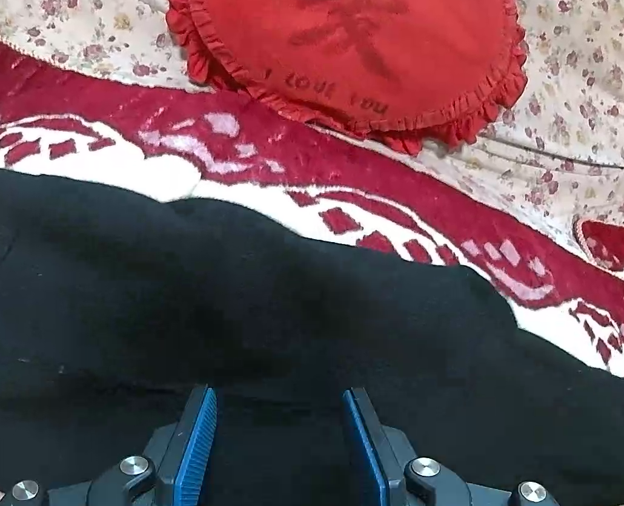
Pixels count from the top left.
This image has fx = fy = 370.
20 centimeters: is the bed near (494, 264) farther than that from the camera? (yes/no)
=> Yes.
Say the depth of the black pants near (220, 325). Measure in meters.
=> Approximately 0.141 meters.
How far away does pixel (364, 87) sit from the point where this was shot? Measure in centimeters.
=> Roughly 36.6 centimeters from the viewpoint.
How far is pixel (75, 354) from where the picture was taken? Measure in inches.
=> It's 4.5 inches away.
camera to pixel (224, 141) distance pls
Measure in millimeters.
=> Close to 248 millimeters.
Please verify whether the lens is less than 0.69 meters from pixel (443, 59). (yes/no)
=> Yes.
